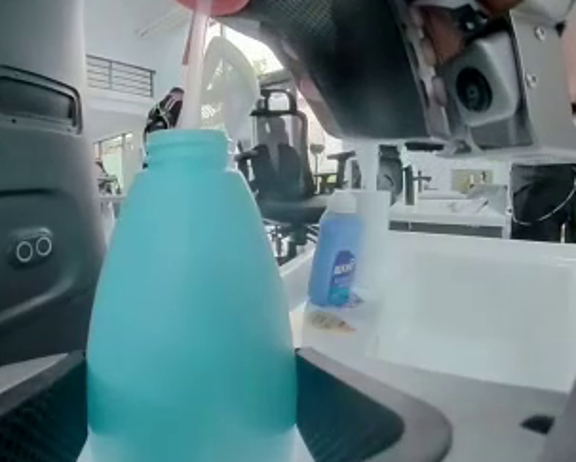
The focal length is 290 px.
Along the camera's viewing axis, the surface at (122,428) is 7 cm out.
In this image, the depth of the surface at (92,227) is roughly 31 cm.
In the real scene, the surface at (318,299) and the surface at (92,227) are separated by 29 cm, point to point.
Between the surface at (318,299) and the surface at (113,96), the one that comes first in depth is the surface at (318,299).
